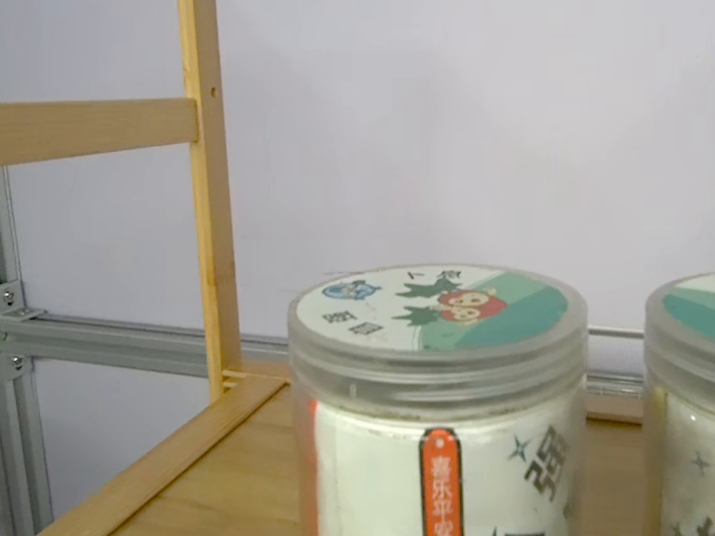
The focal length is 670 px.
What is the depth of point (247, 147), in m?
0.551
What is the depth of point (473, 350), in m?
0.155
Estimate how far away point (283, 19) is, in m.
0.520
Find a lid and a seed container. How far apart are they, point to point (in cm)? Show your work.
Lid: at (434, 306), depth ≈ 18.5 cm
Seed container: at (434, 492), depth ≈ 15.8 cm
Difference in the image plane ≈ 3.9 cm
Depth difference = 18.5 − 15.8 = 2.7 cm
Straight-line distance = √(difference in the image plane² + depth difference²) = √(3.9² + 2.7²) = 4.7 cm
